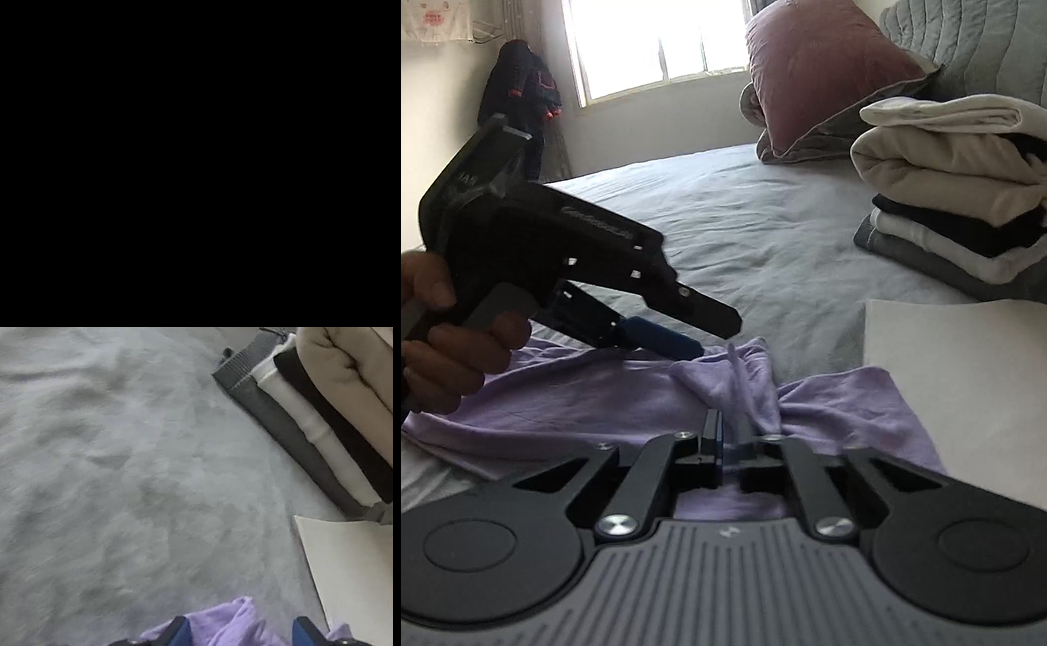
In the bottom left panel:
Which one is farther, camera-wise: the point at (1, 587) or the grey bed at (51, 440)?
grey bed at (51, 440)

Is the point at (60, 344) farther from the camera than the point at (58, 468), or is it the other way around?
point at (60, 344)

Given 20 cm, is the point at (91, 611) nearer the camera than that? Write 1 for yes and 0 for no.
1

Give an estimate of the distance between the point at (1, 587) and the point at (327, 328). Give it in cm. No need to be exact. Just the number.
26

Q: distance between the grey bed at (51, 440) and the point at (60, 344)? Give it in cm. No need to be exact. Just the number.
9

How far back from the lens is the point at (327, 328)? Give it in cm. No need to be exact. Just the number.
24

